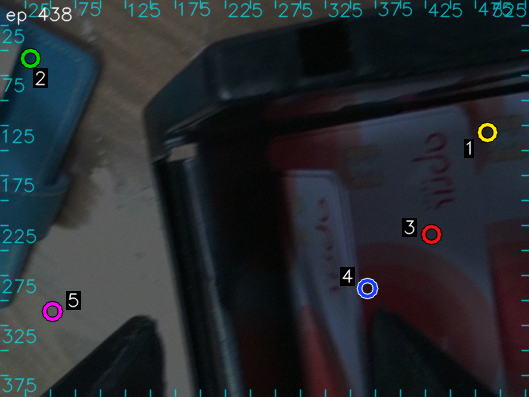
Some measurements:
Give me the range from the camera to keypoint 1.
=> Roughly 116 millimeters.
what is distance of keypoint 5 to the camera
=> Roughly 182 millimeters.
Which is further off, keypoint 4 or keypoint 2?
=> Keypoint 2.
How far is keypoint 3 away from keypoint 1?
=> Roughly 28 millimeters.
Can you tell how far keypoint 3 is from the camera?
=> Roughly 121 millimeters.
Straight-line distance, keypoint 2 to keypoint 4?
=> Roughly 132 millimeters.
